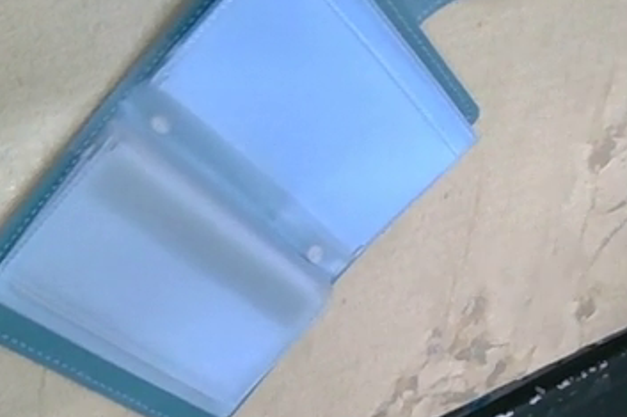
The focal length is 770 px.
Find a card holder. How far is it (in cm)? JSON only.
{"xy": [281, 125], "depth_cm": 23.2}
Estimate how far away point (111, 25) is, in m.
0.204
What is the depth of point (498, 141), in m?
0.297
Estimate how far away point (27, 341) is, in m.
0.226
